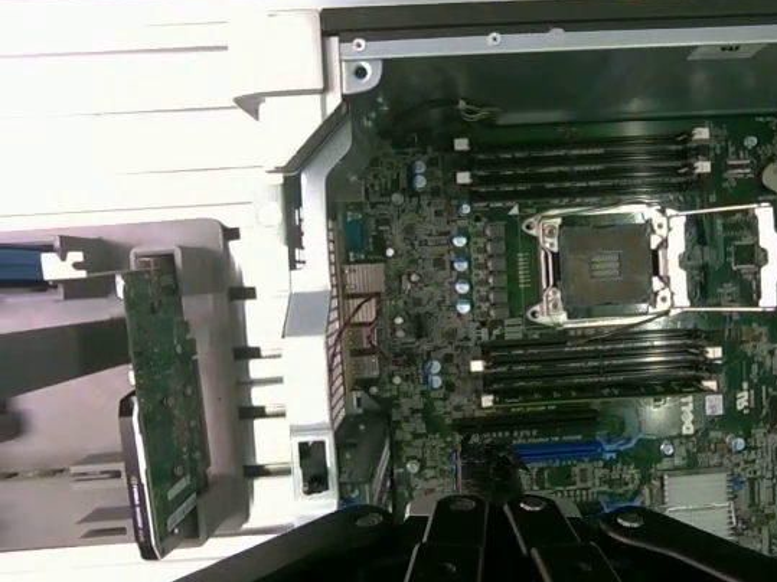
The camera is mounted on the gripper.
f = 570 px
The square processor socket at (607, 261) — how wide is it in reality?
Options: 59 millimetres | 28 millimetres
59 millimetres
